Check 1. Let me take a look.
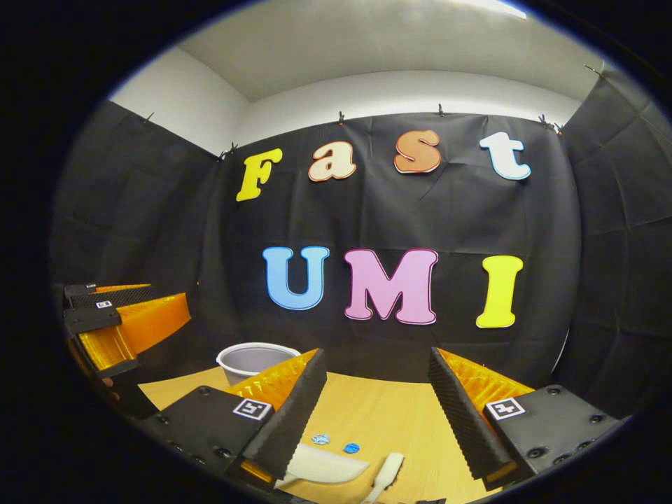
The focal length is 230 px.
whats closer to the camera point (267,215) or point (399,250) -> point (399,250)
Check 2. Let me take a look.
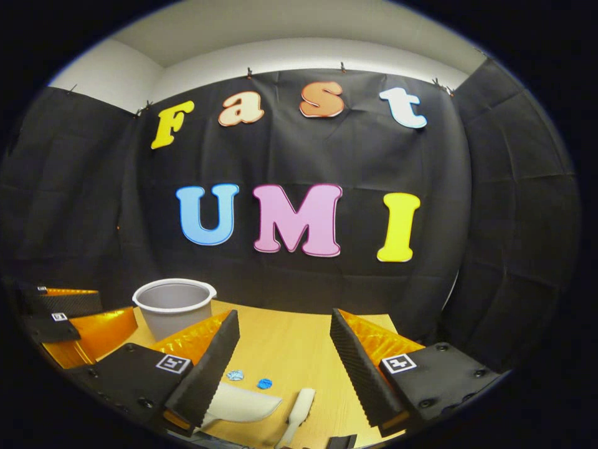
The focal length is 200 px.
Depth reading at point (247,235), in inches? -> 35.5
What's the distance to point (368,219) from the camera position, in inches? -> 32.1
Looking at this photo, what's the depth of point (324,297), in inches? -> 34.7
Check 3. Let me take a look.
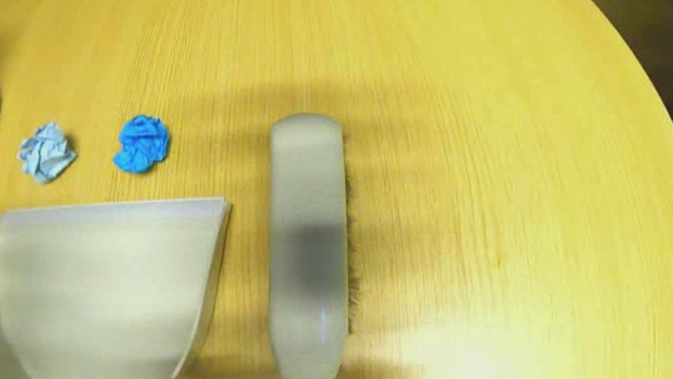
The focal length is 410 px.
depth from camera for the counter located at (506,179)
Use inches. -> 9.7
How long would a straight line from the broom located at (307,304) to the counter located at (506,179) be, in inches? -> 6.3
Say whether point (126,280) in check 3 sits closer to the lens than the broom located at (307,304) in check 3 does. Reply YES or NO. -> NO
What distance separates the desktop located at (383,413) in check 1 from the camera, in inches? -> 23.8
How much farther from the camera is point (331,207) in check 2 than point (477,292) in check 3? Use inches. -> 24.2
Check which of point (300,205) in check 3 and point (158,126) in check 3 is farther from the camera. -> point (158,126) in check 3
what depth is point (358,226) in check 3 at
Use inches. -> 9.1
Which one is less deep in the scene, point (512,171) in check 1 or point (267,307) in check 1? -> point (512,171) in check 1
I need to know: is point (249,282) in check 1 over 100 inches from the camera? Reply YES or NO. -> NO
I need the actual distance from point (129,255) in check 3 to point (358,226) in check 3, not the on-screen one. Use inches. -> 5.5
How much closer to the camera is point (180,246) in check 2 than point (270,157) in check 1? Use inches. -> 11.5
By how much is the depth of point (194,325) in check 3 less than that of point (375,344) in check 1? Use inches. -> 27.5
